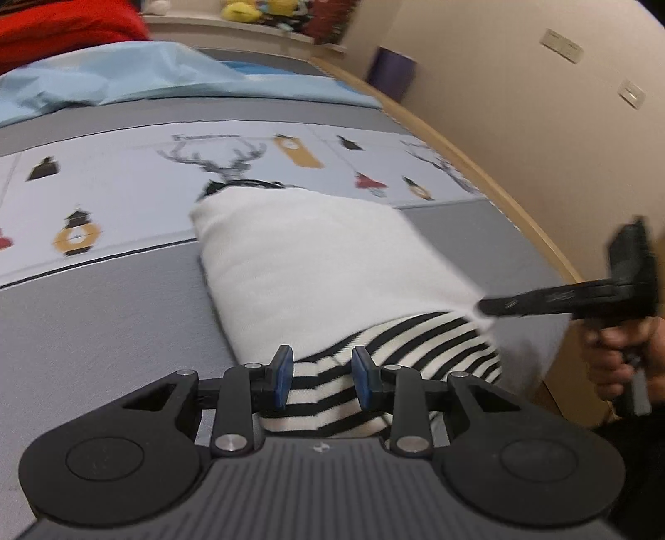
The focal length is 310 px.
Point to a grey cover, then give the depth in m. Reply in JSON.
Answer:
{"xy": [91, 332], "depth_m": 0.199}

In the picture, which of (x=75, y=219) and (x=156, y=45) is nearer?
(x=75, y=219)

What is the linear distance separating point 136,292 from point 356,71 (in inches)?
58.69

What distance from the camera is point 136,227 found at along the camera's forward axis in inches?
11.65

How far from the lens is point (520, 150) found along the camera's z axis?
3.041ft

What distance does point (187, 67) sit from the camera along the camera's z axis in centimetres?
54.9

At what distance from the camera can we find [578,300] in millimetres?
224

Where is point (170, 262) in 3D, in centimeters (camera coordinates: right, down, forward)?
(-15.1, -1.7, 27.7)

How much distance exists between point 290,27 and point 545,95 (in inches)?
44.03

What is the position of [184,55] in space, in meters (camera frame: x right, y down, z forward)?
(-0.333, -0.529, 0.535)

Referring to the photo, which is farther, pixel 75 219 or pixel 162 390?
pixel 75 219

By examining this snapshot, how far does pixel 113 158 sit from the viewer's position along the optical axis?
0.363 m

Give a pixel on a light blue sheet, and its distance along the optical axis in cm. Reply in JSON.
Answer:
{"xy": [124, 79], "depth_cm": 47.3}

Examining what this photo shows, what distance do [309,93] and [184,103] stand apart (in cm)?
38.9

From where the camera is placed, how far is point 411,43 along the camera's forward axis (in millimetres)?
1132

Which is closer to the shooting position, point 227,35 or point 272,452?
point 272,452

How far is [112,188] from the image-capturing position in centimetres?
32.3

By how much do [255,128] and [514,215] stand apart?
0.697 metres

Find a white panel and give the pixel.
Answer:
(324, 266)

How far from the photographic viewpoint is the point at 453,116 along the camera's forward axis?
1.112 metres
